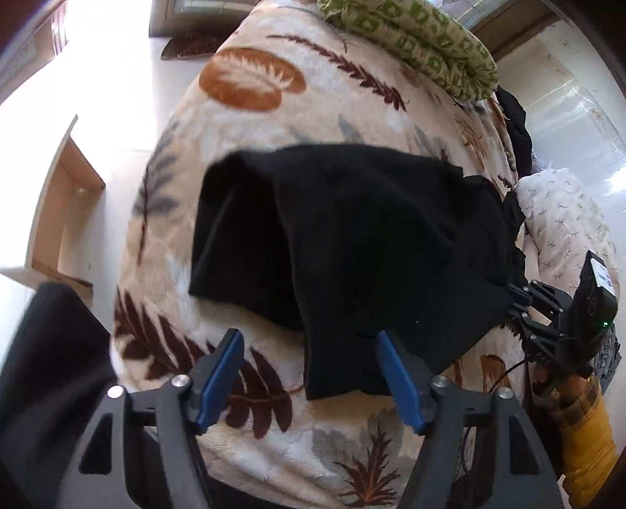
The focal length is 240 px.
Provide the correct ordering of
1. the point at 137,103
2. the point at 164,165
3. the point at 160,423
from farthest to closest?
the point at 137,103 > the point at 164,165 > the point at 160,423

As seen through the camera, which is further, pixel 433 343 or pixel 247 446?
pixel 433 343

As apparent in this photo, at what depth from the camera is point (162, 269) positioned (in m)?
0.13

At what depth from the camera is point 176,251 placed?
0.448 ft

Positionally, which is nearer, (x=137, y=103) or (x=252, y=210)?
(x=252, y=210)

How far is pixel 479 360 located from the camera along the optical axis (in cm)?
24.1

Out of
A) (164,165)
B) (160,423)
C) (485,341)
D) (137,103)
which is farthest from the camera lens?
(137,103)

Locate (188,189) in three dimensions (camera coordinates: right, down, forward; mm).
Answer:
(-84, -56, 146)

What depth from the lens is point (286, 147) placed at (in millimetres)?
174

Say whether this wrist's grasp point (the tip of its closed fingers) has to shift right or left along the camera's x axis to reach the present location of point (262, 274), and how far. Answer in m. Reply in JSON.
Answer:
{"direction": "left", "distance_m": 0.027}

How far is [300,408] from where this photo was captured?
141mm

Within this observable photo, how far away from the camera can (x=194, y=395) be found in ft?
0.22

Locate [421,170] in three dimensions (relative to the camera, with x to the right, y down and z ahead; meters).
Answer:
(0.110, -0.097, 0.203)

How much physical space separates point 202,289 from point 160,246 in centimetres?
4.6

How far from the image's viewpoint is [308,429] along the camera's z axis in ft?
0.46

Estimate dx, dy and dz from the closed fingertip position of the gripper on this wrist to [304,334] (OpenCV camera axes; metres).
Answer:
(-0.003, 0.008, 0.023)

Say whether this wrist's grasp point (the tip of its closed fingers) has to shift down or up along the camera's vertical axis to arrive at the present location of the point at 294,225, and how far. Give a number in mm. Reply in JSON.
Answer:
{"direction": "up", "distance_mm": 58}

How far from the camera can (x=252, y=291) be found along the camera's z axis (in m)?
0.13

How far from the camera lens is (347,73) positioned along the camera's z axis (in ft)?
0.77

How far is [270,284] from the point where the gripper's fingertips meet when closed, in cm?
3.5

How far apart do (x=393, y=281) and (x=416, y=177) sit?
0.11m

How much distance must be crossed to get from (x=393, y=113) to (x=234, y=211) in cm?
25.7

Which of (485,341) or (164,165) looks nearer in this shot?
(164,165)

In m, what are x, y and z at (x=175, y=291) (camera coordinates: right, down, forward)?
(-0.083, 0.014, 0.132)

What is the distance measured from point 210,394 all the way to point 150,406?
2.4cm

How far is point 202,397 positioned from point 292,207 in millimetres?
101

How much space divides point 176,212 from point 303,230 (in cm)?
8.9
